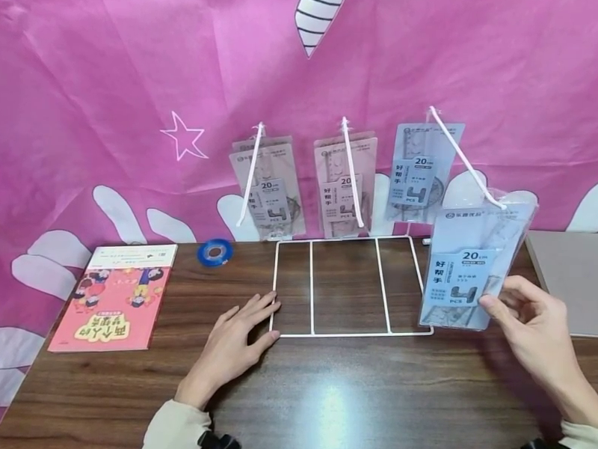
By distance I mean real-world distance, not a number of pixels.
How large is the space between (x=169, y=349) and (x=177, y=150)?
347mm

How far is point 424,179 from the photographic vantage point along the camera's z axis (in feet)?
1.709

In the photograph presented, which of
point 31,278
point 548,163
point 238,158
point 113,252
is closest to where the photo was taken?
point 238,158

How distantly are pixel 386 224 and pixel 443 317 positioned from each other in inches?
9.21

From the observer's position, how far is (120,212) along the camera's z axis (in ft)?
2.081

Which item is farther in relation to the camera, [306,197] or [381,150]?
[306,197]

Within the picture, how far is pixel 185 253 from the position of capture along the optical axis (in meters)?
0.679

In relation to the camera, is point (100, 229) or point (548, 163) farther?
point (100, 229)

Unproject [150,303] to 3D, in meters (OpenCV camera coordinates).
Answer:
(-0.261, 0.154, 0.602)

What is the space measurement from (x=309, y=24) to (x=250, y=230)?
402mm

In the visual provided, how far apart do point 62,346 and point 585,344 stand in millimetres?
814

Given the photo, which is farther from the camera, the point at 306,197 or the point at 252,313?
the point at 306,197

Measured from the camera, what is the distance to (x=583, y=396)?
345 mm

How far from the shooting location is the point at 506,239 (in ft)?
1.125

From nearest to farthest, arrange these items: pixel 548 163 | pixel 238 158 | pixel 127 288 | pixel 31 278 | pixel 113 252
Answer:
pixel 238 158, pixel 548 163, pixel 31 278, pixel 127 288, pixel 113 252

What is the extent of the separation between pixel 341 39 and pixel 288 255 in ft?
1.325

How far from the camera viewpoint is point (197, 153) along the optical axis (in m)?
0.489

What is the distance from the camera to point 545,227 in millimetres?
617

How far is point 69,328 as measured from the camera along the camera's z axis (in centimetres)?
57.3

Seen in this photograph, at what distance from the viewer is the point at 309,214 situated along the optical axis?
2.058ft

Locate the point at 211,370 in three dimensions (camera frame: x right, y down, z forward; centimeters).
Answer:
(-11.6, 21.5, 45.2)

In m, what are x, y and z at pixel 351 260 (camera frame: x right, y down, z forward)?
(0.097, 0.073, 0.633)

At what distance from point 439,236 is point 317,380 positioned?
0.300 m
